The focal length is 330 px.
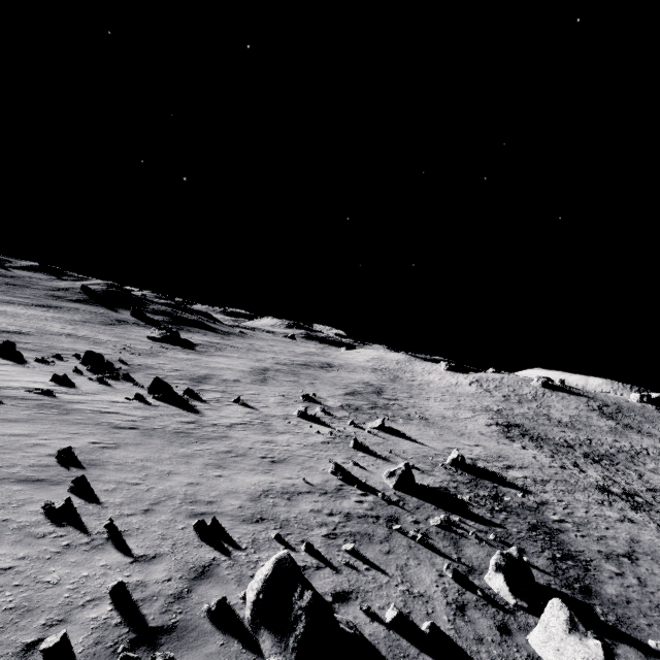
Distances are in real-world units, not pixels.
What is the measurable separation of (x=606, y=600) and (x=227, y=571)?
12148 millimetres

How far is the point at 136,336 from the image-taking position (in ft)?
194

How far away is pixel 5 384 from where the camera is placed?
57.7 ft

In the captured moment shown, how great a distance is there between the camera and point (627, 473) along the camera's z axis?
3319 cm

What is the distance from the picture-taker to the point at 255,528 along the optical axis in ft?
29.5

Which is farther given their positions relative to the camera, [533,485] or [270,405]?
[270,405]

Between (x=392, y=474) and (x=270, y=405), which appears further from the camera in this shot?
(x=270, y=405)

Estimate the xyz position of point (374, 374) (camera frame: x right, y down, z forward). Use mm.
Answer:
(10187, 10187, 74938)

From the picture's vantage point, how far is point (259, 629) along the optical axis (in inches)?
212

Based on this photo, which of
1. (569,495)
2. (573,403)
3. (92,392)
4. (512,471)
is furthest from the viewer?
(573,403)

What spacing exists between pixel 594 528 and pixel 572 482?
31.9 feet

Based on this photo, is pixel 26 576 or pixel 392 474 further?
pixel 392 474

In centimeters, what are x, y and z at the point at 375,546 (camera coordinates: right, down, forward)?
(140, 657, 1004)

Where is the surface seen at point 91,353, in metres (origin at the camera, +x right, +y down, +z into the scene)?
(-20.82, 2.02, 28.78)

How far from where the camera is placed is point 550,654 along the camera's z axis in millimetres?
7145

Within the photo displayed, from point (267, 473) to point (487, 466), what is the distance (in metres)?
17.9

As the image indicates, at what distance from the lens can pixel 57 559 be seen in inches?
232

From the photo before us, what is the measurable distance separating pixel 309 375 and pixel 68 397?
37.9 meters

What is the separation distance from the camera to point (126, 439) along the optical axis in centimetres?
1309

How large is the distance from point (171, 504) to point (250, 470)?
4.56 m

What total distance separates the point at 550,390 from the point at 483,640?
258ft

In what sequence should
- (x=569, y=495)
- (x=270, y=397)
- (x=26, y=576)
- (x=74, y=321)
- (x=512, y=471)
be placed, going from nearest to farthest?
(x=26, y=576) < (x=569, y=495) < (x=512, y=471) < (x=270, y=397) < (x=74, y=321)

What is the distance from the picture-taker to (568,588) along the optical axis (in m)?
10.7
